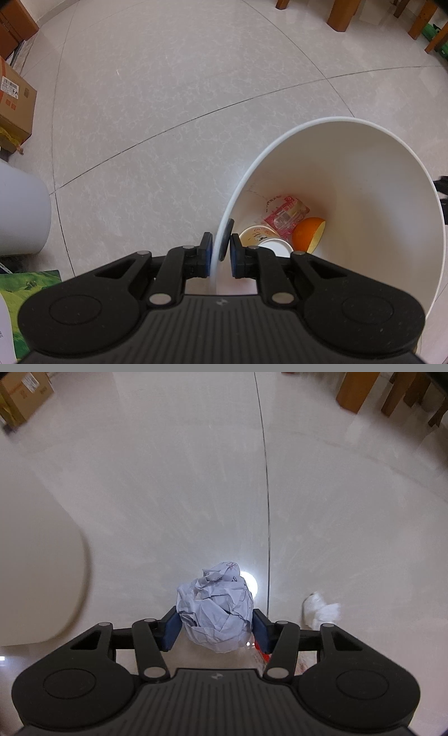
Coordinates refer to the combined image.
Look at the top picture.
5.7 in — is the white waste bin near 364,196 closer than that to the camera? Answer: no
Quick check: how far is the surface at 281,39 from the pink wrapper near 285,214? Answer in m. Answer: Close to 0.525 m.
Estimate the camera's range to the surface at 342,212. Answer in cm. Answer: It's 29.1 cm away.
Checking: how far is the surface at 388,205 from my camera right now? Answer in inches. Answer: 7.8 in from the camera.
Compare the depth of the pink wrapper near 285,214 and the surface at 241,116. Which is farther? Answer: The surface at 241,116 is the more distant one.
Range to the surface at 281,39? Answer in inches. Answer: 20.0 in or so.
